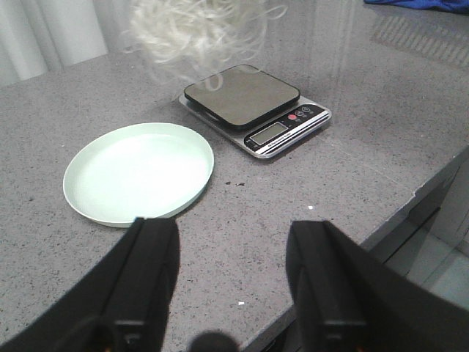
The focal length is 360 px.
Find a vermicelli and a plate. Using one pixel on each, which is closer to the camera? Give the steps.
Vermicelli: pixel (194, 33), depth ~ 37.6 cm
Plate: pixel (140, 172), depth ~ 46.0 cm
Comparison: 37.6 < 46.0
Answer: vermicelli
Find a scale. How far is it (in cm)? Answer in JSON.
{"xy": [253, 106], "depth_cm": 51.0}
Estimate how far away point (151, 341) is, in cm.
7.9
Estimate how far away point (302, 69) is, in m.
0.669
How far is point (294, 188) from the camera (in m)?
0.435
